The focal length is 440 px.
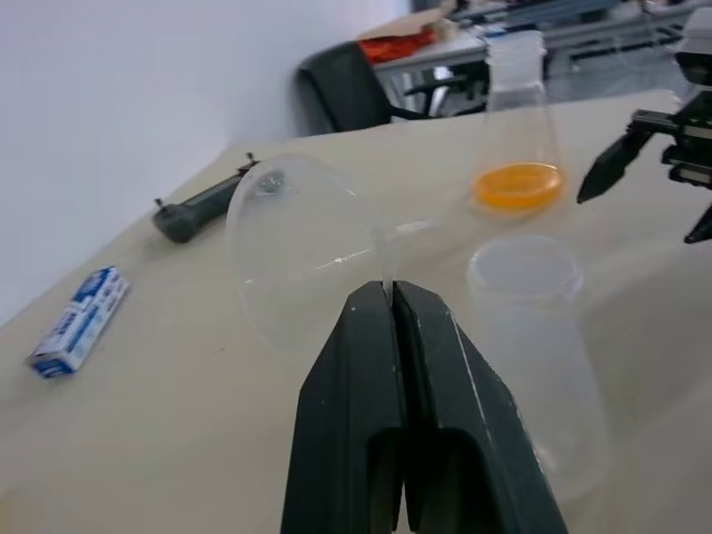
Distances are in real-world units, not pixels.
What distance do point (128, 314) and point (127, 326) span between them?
0.026 metres

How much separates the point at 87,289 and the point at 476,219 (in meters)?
0.458

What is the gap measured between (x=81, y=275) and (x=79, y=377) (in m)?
0.261

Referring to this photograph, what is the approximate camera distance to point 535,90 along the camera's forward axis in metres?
0.425

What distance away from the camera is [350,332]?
70 millimetres

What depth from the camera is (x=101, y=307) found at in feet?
1.676

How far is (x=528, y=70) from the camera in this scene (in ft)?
1.366

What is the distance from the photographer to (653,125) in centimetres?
31.1

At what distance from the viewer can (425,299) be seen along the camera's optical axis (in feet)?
0.263

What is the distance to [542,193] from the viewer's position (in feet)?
1.538

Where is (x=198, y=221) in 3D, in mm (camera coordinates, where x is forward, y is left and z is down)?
(645, 226, -69)

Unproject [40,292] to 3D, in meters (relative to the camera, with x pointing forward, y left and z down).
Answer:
(0.620, 0.443, 0.033)

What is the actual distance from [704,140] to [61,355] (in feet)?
1.886

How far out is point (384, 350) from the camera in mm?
66

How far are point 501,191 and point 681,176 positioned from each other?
0.620ft

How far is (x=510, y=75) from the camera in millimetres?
429

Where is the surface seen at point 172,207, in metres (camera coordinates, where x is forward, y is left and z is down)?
(0.661, 0.271, -0.093)
